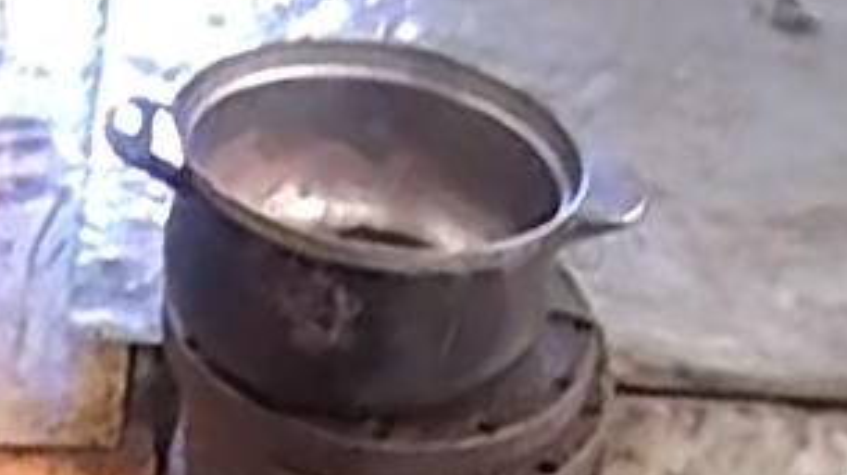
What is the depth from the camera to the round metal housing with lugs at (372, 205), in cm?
106.2
